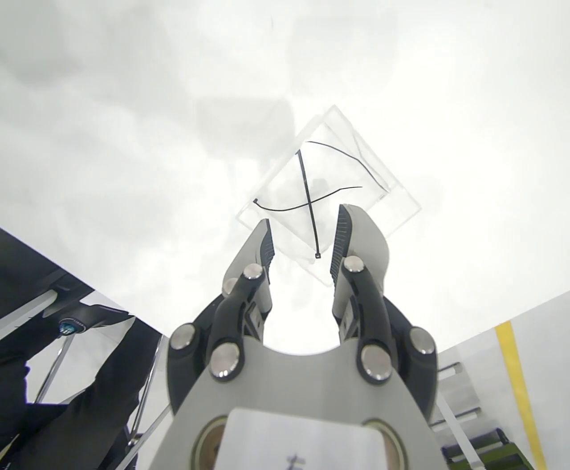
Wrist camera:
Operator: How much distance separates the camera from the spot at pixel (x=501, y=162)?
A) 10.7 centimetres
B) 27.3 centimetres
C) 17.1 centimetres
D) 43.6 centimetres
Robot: C)
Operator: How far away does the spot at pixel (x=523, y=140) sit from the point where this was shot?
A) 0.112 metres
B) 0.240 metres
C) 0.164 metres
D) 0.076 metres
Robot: C)
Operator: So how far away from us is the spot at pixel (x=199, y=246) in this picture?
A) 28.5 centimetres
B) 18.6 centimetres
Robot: B)
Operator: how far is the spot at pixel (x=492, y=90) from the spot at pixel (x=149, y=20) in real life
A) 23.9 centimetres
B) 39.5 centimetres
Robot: A)
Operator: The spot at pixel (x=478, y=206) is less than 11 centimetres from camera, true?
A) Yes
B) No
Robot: B)
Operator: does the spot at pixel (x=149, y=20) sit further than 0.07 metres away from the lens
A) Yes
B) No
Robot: A)
